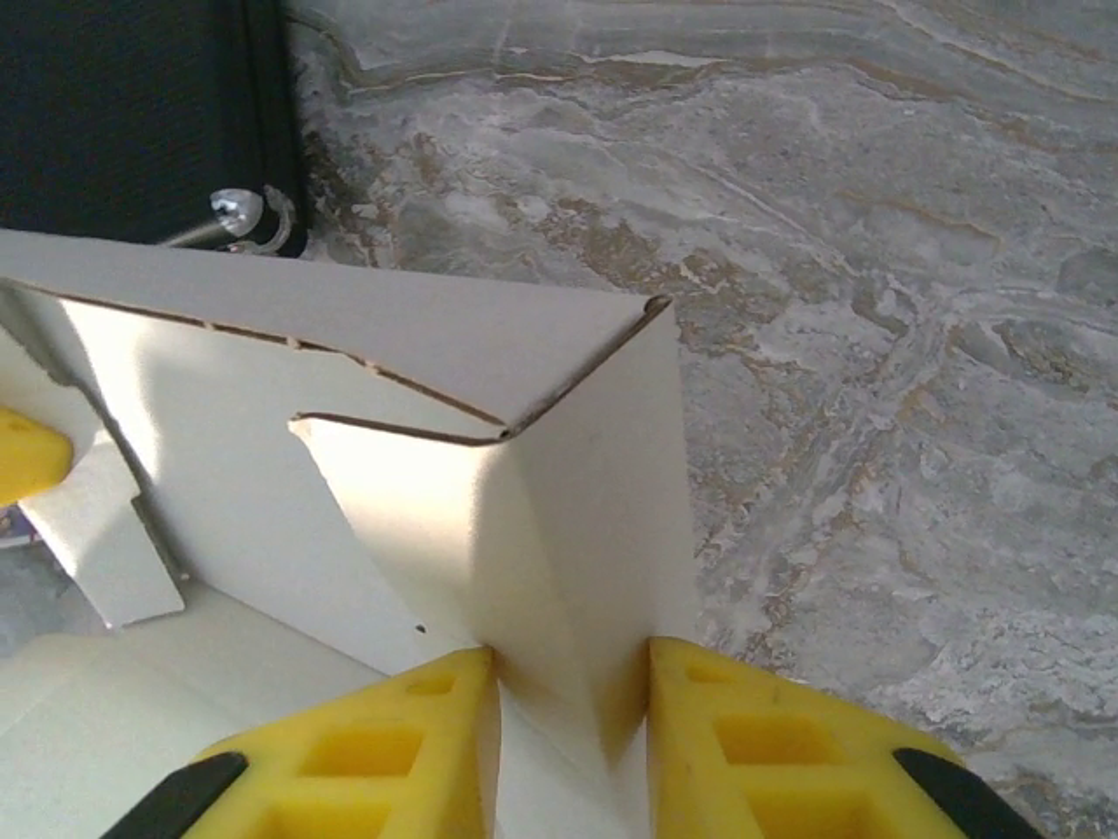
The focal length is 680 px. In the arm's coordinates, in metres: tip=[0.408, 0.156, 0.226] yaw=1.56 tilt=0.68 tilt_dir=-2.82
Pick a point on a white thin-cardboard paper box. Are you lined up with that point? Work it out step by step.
White thin-cardboard paper box: pixel (476, 485)
Going straight down, the gripper lands at: (569, 678)
Gap right in the image ~ -0.002 m
Gap up in the image ~ 0.024 m
Image right, in the arm's axes = (cos(yaw), sin(yaw)) = (cos(1.56), sin(1.56)) = (0.011, 1.000)
Image up, in the arm's axes = (-sin(yaw), cos(yaw)) = (-1.000, 0.011)
Move = gap right * image right + gap up * image up = -0.002 * (0.011, 1.000) + 0.024 * (-1.000, 0.011) = (-0.024, -0.002) m
New position = tip + move = (0.408, 0.156) + (-0.024, -0.002) = (0.384, 0.154) m
Length of the move = sqrt((-0.024)**2 + (-0.002)**2) = 0.024 m
Lined up (within 0.02 m)? 0.024 >= 0.02, so no
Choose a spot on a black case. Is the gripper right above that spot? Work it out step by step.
Black case: pixel (145, 105)
Going straight down, the gripper lands at: (569, 678)
Gap right in the image ~ -0.238 m
Gap up in the image ~ 0.231 m
Image right, in the arm's axes = (cos(yaw), sin(yaw)) = (cos(1.56), sin(1.56)) = (0.011, 1.000)
Image up, in the arm's axes = (-sin(yaw), cos(yaw)) = (-1.000, 0.011)
Move = gap right * image right + gap up * image up = -0.238 * (0.011, 1.000) + 0.231 * (-1.000, 0.011) = (-0.234, -0.235) m
New position = tip + move = (0.408, 0.156) + (-0.234, -0.235) = (0.174, -0.079) m
Length of the move = sqrt((-0.234)**2 + (-0.235)**2) = 0.332 m
Lined up (within 0.02 m)? 0.332 >= 0.02, so no
